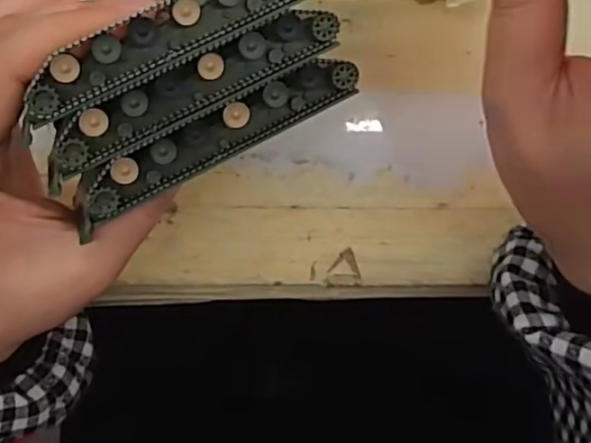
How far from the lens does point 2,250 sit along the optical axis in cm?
18.3

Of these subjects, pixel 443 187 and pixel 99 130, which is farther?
pixel 443 187

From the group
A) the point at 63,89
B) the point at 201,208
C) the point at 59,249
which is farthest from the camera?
the point at 201,208

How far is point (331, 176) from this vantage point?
0.896ft

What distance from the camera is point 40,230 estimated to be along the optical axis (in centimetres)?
18.6

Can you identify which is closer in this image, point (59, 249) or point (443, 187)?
point (59, 249)

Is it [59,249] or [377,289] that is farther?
[377,289]

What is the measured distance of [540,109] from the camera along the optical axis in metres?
0.184

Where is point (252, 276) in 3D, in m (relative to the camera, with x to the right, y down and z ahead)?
(-0.020, 0.024, 0.276)

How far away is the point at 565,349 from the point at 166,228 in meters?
0.156

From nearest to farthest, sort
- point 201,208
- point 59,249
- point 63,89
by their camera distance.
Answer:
1. point 63,89
2. point 59,249
3. point 201,208

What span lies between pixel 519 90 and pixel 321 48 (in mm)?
57

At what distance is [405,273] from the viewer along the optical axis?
11.07 inches

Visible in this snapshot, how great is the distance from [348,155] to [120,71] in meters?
0.126

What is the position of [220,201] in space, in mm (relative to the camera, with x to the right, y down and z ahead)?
(-33, -9, 271)

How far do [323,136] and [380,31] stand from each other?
0.051 metres

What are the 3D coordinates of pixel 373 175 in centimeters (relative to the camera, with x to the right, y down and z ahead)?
(3.3, -2.1, 27.5)

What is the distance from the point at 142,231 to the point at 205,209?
75mm

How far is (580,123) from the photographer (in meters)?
0.172

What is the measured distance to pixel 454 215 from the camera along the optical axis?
277 millimetres

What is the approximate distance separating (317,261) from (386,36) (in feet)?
0.333

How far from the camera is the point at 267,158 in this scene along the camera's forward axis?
0.270 m

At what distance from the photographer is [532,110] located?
0.184 m
